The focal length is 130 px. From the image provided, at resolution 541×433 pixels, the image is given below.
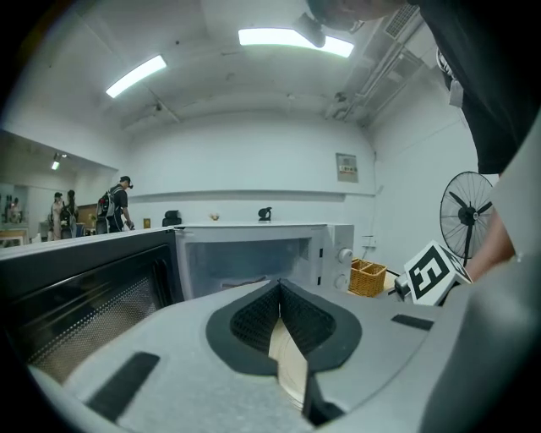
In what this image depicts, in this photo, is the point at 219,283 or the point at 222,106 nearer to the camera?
the point at 219,283

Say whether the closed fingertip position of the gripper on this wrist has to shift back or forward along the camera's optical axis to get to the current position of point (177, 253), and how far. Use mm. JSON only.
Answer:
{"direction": "forward", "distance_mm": 83}

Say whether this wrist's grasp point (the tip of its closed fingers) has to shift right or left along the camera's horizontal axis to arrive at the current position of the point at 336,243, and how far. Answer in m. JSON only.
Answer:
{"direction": "right", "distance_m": 0.144}

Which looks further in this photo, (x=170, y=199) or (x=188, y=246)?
(x=170, y=199)

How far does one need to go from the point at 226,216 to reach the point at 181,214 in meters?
0.940

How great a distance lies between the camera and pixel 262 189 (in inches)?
81.94

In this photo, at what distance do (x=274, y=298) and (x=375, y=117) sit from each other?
3.355 m

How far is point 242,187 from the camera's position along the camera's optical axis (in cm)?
206.0

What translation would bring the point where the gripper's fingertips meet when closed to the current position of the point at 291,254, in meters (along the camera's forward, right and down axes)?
(0.292, 0.047, 0.069)

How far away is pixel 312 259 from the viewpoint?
30.9 cm

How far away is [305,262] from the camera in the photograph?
0.331 metres

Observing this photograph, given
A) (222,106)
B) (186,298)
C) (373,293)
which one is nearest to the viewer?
(186,298)

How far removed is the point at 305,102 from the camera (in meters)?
1.818

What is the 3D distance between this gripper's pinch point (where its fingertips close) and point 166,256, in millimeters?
181

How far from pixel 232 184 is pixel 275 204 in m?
0.812

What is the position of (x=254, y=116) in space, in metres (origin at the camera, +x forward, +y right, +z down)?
(2.018, -0.375, -1.875)

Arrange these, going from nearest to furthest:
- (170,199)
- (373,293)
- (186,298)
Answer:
(186,298) → (373,293) → (170,199)

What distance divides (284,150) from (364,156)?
5.412 ft

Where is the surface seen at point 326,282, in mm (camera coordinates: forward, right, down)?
(306, 140, 175)

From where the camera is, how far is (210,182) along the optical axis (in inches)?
80.08

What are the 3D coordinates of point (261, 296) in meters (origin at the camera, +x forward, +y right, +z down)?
(0.079, -0.009, 0.055)

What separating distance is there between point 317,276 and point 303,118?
270.4cm

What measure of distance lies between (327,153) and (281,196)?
1.178m

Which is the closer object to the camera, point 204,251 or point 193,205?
point 204,251

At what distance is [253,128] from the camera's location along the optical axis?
6.640ft

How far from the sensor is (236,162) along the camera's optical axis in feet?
6.679

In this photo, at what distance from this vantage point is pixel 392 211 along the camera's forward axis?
176.3 cm
